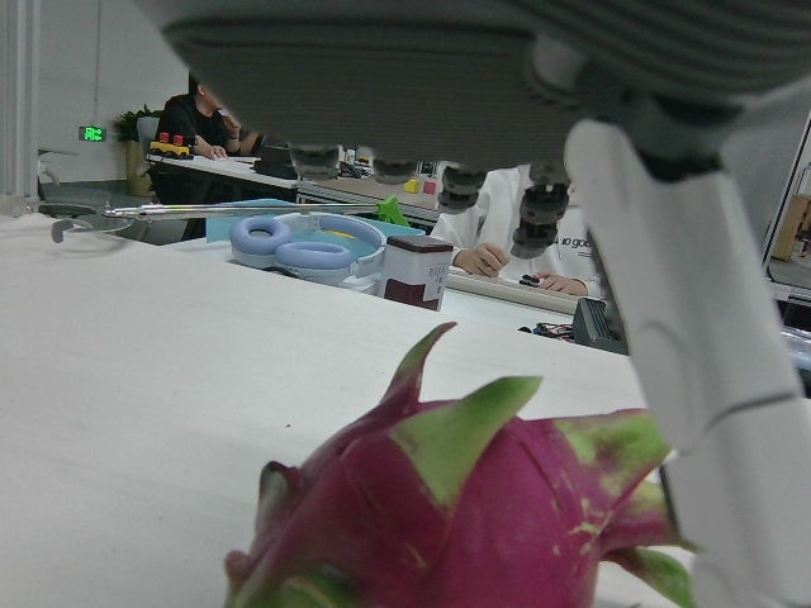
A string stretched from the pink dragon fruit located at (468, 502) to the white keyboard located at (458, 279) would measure 39.2 in.
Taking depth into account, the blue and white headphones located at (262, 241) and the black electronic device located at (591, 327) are 17.8 in apart.
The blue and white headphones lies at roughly 29.2 in from the camera.
